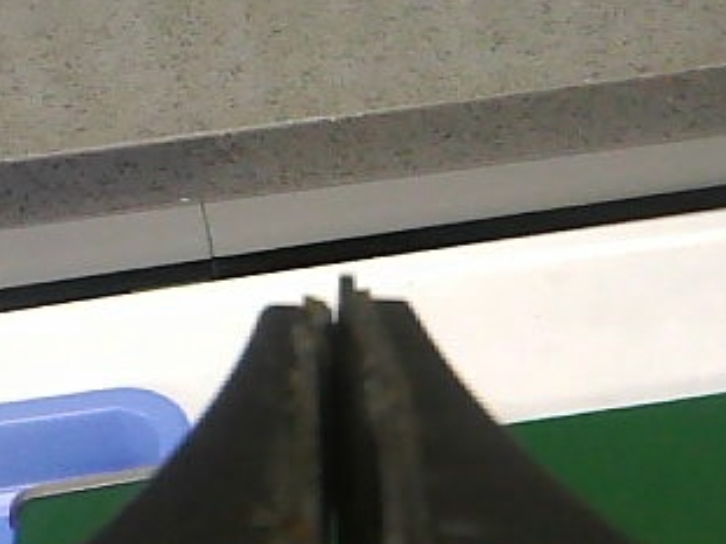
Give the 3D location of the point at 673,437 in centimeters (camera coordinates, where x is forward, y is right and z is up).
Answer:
(43.2, 11.2, -5.9)

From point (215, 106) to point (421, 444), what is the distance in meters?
0.512

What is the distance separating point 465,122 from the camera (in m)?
0.579

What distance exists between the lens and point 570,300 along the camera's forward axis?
1.919 ft

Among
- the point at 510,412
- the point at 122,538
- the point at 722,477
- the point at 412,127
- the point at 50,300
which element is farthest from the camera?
the point at 50,300

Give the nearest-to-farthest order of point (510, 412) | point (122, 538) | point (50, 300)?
1. point (122, 538)
2. point (510, 412)
3. point (50, 300)

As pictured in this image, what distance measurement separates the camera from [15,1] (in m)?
0.697

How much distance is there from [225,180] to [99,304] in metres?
0.097

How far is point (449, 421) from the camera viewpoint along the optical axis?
91mm

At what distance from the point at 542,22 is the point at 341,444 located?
0.542 meters

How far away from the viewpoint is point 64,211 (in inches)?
23.00

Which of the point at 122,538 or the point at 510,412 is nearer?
the point at 122,538

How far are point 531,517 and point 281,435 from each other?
2.1cm

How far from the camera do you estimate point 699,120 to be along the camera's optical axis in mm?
597

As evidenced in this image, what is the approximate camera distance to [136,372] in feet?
1.870

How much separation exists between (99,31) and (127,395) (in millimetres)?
244

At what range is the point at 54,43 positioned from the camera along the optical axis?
650 mm

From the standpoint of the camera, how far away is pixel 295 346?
0.108m

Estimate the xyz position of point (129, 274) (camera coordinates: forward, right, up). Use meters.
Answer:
(0.624, -0.127, -0.001)

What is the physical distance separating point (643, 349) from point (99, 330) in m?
0.270

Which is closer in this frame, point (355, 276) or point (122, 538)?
point (122, 538)

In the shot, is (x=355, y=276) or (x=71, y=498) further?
(x=355, y=276)

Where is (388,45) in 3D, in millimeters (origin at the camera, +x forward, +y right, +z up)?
(618, 14, 124)
